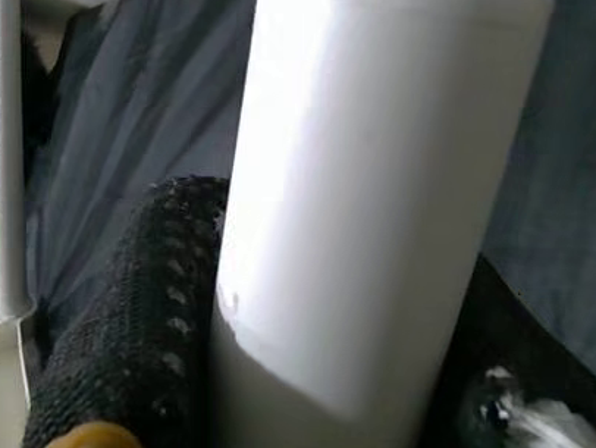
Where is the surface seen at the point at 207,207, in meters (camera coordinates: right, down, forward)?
(-0.011, -0.002, 0.074)

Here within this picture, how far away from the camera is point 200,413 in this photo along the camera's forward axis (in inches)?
2.42

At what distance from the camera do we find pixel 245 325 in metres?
0.062

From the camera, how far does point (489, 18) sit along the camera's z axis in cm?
5.5

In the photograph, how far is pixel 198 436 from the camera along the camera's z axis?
0.200ft

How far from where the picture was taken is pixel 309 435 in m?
0.064

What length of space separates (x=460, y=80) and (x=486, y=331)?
2.7 cm

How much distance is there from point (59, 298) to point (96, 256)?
81 mm

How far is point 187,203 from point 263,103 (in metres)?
0.020

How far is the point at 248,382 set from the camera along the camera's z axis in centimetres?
6.3

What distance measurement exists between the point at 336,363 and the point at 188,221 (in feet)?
0.079

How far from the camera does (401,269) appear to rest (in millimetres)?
59

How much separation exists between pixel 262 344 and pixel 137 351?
1.2 cm

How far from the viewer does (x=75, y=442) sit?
0.055m

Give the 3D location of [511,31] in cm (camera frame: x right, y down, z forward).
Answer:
(2.0, -1.8, 5.6)

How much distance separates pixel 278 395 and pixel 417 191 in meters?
0.025

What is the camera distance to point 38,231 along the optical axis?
0.628 meters

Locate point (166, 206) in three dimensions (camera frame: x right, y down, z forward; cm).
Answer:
(-1.6, -0.2, 7.3)
